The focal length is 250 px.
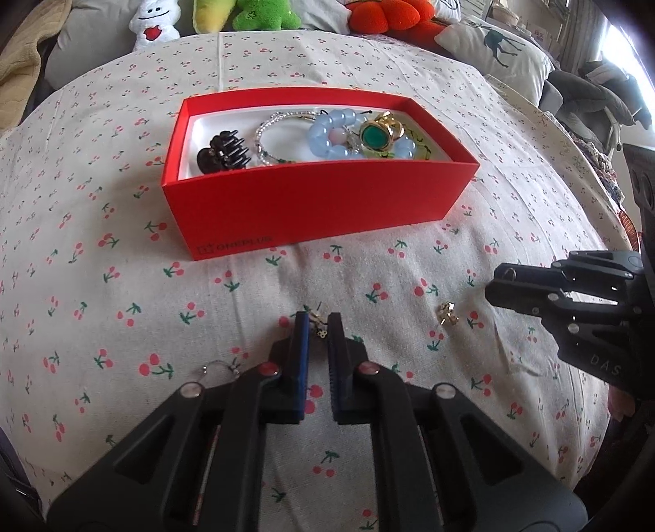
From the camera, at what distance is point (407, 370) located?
0.114m

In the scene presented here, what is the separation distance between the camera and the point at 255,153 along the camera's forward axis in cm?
13.0

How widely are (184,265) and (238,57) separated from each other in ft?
1.065

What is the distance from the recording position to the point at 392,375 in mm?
73

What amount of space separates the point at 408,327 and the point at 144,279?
0.479ft

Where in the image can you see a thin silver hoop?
(221, 368)

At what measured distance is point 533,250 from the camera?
17.0cm

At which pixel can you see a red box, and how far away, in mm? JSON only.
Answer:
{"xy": [310, 204], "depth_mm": 120}

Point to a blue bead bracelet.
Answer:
[331, 133]

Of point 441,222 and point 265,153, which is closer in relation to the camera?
point 265,153

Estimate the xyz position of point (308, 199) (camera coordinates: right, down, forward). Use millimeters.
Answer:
(-4, -28, 117)

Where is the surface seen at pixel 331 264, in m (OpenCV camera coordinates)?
(0.008, 0.004, 0.139)

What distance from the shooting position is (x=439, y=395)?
6.1 centimetres

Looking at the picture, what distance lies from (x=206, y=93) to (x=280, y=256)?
0.229m

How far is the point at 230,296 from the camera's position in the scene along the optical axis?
0.120m

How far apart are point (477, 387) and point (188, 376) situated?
151mm

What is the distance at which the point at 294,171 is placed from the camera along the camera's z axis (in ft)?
0.329

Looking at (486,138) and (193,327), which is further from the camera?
(486,138)

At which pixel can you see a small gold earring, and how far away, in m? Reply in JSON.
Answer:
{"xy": [319, 325], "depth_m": 0.123}

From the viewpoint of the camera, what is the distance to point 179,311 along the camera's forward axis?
0.110 meters

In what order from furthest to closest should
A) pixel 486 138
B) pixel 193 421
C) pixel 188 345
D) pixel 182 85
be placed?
pixel 486 138 → pixel 182 85 → pixel 188 345 → pixel 193 421
